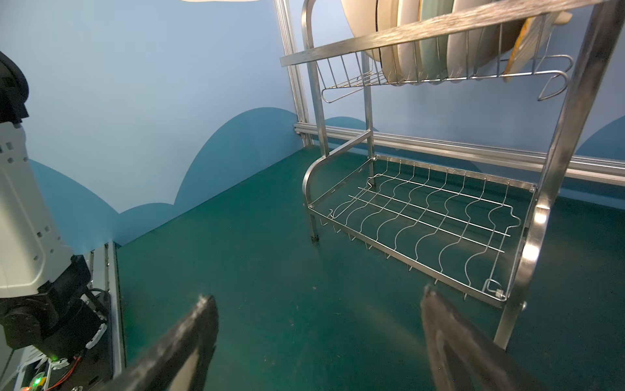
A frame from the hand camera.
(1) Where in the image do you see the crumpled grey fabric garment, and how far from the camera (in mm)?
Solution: not in this picture
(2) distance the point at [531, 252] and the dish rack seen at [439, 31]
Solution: 204 mm
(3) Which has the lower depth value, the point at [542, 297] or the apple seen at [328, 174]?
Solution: not visible
